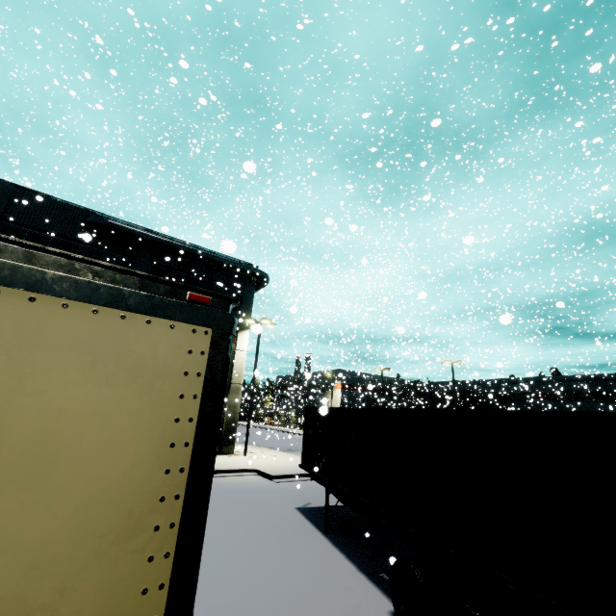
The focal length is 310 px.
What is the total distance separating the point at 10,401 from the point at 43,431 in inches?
7.0

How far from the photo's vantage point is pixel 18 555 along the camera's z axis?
1188 millimetres

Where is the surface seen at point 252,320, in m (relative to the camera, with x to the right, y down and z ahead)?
(-4.34, 0.94, 24.14)

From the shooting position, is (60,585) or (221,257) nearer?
(60,585)

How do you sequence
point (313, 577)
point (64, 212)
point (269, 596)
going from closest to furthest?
1. point (269, 596)
2. point (313, 577)
3. point (64, 212)

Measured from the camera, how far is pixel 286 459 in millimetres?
21359

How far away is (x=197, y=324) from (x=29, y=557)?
1141 mm

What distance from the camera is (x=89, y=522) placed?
133cm

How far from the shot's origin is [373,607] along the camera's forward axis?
5.81m

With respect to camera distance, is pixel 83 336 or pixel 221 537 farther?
pixel 221 537

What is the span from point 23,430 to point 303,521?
11.2 m

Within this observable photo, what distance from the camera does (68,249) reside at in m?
19.4

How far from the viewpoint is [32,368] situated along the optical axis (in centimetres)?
133

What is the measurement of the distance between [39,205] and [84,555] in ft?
81.1

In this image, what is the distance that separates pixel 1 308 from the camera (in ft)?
4.34

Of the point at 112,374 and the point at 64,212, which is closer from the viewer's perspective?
the point at 112,374

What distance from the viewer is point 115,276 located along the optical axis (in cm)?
163

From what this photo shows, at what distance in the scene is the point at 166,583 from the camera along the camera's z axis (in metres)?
1.43

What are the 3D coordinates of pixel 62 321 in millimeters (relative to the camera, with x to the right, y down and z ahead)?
(-1142, 65, 1430)

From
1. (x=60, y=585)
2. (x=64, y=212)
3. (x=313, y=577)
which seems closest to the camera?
(x=60, y=585)

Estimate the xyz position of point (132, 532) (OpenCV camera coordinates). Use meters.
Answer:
(-0.80, 1.02, 1.40)

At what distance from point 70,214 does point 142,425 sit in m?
24.3

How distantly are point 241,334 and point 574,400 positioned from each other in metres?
49.5
